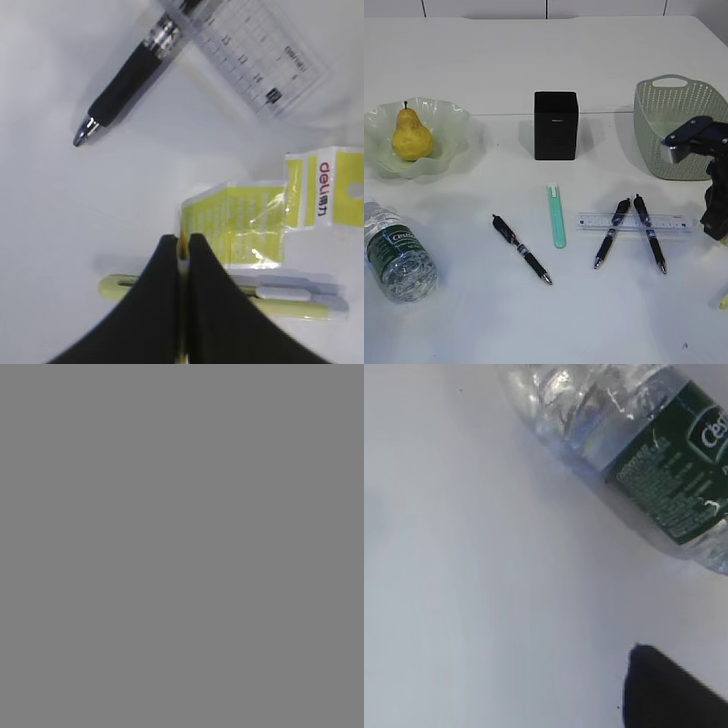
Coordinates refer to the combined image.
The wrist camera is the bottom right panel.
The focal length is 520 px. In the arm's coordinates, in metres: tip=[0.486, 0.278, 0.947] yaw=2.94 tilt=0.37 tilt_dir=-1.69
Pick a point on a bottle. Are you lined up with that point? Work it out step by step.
Bottle: at (654, 448)
Where the gripper would land: (489, 604)
Gap right in the image ≈ 0.074 m
Gap up in the image ≈ 0.076 m
Image right, in the arm's axes = (cos(yaw), sin(yaw)) = (cos(2.94), sin(2.94)) = (-0.980, 0.200)
Image up, in the arm's axes = (-sin(yaw), cos(yaw)) = (-0.200, -0.980)
Move = gap right * image right + gap up * image up = 0.074 * (-0.980, 0.200) + 0.076 * (-0.200, -0.980) = (-0.088, -0.060) m
Target = tip + move = (0.486, 0.278) + (-0.088, -0.060) = (0.398, 0.218) m
Length of the move = sqrt((-0.088)^2 + (-0.060)^2) = 0.107 m
Lined up (within 0.02 m)? 0.107 >= 0.02, so no
